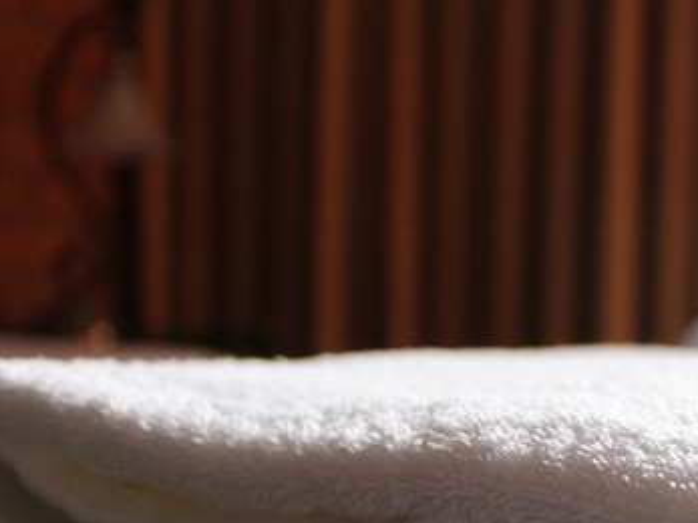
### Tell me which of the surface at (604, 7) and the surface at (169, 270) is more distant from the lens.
The surface at (169, 270).

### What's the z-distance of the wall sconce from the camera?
About 1.50 m.

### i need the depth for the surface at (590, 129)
About 1.49 m.

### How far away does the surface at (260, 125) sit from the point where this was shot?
About 1.64 m.

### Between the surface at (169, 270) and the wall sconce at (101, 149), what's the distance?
About 0.22 m.

